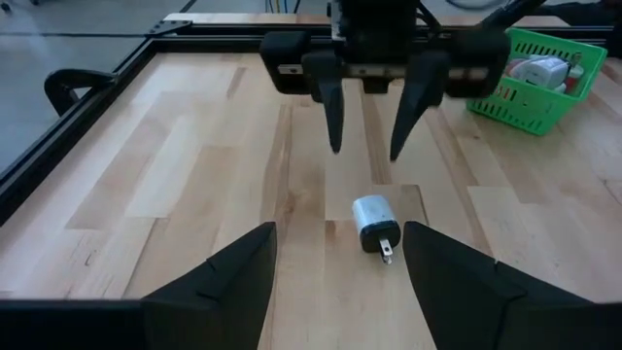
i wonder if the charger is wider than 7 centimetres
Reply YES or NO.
NO
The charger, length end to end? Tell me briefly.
Around 4.8 centimetres, longest side.
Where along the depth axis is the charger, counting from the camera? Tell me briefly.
22.8 centimetres from the camera.
